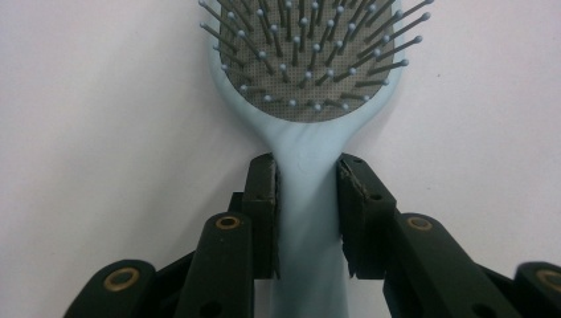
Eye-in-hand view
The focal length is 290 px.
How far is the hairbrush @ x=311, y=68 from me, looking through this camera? 8.5 centimetres or so.
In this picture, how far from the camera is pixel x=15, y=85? It's 12.3 centimetres away.
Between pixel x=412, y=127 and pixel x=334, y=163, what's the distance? 4.8 centimetres or so.
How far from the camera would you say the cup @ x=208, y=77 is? The camera can't see the cup from here.
